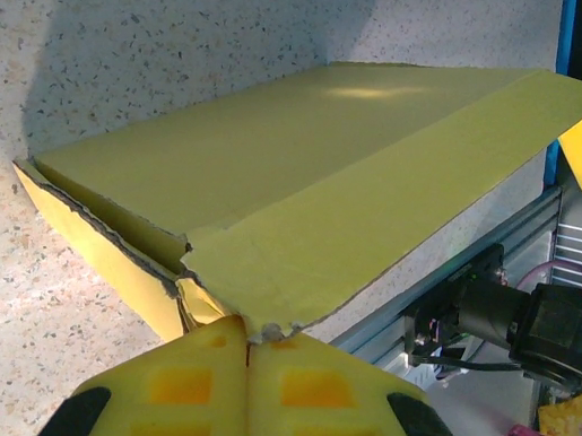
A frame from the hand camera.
Question: Along the gripper's pointing direction, would the cardboard @ 260,202 lie beyond a 20 millimeters advance?
[A] No [B] Yes
Answer: B

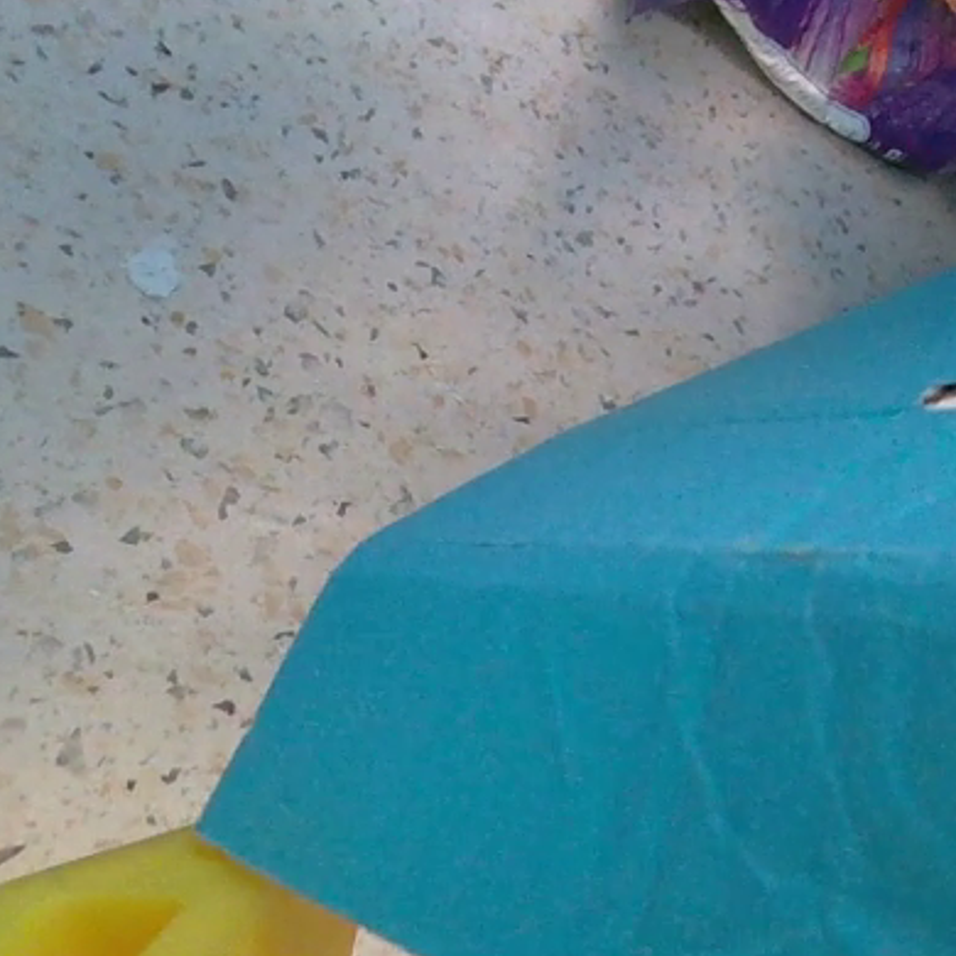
Question: Along the gripper's pointing direction, would the purple sweet packet lie beyond a 100 millimeters advance?
[A] No [B] Yes
Answer: B

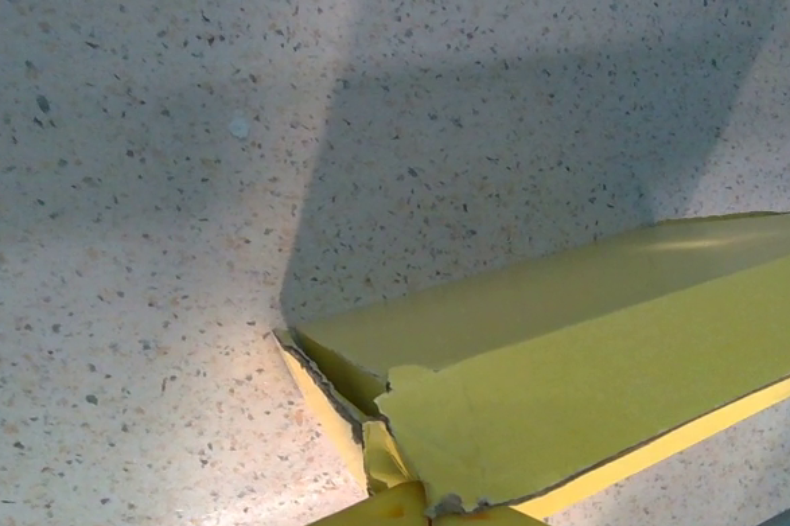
Question: Along the gripper's pointing direction, would the cardboard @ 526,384 lie beyond a 10 millimeters advance?
[A] Yes [B] No
Answer: A

